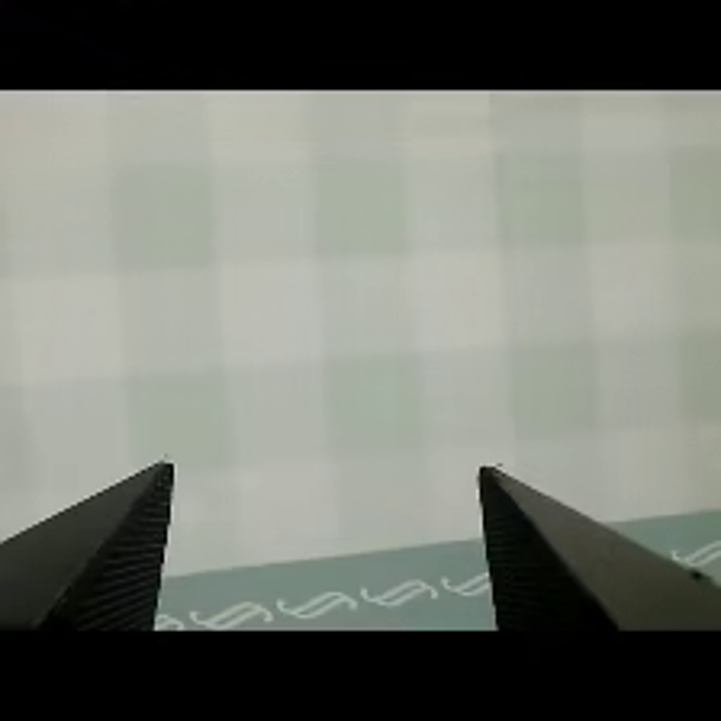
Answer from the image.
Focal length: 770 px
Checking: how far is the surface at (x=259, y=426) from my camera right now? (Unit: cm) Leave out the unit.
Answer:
31.0
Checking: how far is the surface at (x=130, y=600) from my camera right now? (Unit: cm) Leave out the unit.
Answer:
10.2
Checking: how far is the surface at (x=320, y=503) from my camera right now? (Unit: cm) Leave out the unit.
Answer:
31.5
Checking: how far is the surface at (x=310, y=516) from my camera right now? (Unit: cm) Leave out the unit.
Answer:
31.4
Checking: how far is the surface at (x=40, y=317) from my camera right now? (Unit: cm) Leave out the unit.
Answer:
29.7
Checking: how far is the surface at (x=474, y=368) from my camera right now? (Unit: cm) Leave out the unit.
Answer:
32.4
